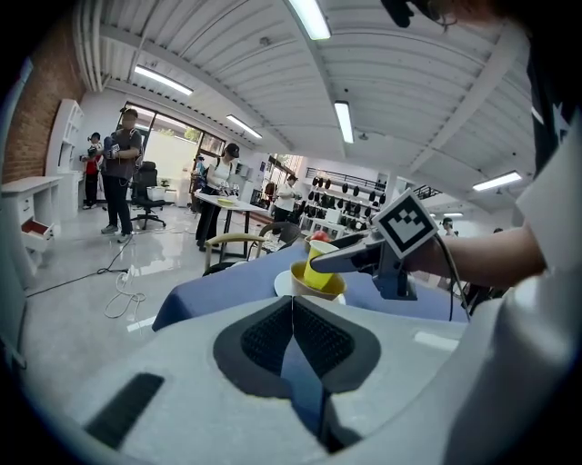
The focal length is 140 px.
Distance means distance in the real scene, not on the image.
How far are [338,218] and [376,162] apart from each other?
2521 millimetres

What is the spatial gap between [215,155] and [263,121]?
2246 millimetres

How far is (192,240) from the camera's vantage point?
6.262 feet

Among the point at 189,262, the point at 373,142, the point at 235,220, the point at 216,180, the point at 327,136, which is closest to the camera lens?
the point at 189,262

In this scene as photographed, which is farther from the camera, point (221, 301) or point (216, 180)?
point (216, 180)

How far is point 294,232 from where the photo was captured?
5.447ft

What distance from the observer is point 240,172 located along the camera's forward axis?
4699 millimetres

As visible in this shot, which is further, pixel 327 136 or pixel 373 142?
pixel 327 136

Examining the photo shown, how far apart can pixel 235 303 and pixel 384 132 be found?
344.1cm

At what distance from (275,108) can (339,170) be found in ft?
11.592

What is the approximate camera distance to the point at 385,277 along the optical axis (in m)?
0.170

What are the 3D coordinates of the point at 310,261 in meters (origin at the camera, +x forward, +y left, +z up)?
(0.225, -0.031, -0.054)

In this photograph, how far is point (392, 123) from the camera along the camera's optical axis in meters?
1.763

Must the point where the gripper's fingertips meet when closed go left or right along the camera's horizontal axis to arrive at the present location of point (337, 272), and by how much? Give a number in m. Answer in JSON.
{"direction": "right", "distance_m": 0.063}

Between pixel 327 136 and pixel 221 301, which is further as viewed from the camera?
pixel 327 136

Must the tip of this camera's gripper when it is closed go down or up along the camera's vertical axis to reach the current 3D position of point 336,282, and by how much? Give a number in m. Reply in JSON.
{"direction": "down", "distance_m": 0.054}

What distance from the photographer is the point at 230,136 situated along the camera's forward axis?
4.021m

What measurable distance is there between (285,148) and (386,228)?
5.055 metres

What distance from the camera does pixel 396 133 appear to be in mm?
1985

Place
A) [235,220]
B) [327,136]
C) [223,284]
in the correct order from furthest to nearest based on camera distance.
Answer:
[235,220] → [327,136] → [223,284]

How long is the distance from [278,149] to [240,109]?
231.8 centimetres

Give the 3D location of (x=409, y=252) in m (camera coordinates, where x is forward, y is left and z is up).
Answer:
(0.138, -0.146, -0.028)

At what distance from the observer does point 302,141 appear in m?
3.848

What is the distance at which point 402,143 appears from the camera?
216.3 cm

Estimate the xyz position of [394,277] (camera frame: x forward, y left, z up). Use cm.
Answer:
(16.6, -14.8, -7.0)

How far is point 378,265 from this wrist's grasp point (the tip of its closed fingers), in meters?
0.136

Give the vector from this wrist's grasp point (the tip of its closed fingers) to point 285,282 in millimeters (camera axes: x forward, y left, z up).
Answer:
(166, 22, -60)
